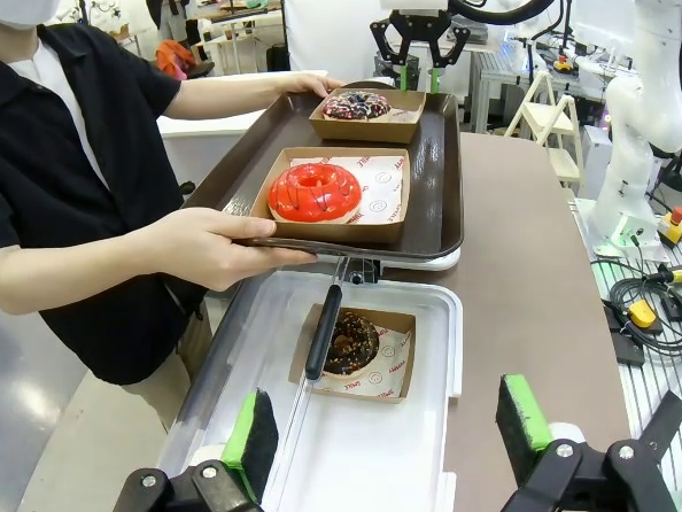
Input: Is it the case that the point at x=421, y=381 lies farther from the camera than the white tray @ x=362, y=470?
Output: yes
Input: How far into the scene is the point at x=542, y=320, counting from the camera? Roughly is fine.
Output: 0.57 meters
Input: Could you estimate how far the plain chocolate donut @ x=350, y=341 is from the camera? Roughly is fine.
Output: 0.52 meters
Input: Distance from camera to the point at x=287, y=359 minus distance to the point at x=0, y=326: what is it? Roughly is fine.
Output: -1.22 meters
